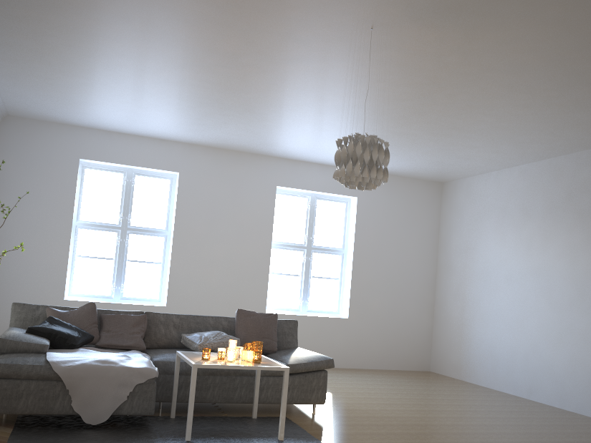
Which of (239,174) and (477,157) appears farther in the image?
(239,174)

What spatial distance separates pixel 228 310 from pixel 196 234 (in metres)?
1.08

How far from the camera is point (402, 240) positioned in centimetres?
917

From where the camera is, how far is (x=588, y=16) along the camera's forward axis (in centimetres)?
373

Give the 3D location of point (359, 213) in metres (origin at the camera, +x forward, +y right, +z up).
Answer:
(8.98, 0.91, 0.11)

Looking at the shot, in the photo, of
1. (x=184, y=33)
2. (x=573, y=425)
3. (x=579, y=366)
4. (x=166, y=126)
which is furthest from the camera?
(x=166, y=126)

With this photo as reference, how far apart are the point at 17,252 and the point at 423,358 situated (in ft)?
18.4

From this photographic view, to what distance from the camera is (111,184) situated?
8143mm

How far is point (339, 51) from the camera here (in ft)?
15.2

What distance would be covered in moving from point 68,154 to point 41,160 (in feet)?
1.00

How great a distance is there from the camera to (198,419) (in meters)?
4.79

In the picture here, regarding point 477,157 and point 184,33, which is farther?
point 477,157

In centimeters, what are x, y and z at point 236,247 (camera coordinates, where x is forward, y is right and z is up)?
(835, -78, -35)

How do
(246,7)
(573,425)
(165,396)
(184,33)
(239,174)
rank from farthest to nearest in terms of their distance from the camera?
1. (239,174)
2. (573,425)
3. (165,396)
4. (184,33)
5. (246,7)

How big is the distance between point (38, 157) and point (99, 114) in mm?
1120

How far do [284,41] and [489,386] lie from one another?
5.33 meters

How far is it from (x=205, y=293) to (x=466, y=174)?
12.7 ft

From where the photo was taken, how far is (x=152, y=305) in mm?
7954

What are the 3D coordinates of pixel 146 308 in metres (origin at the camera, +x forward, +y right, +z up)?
(7.92, -1.85, -1.09)

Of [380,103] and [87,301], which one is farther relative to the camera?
[87,301]

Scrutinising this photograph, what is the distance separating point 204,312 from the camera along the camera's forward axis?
8.15m

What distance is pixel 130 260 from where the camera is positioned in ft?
26.7

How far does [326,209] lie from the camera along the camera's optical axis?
909cm
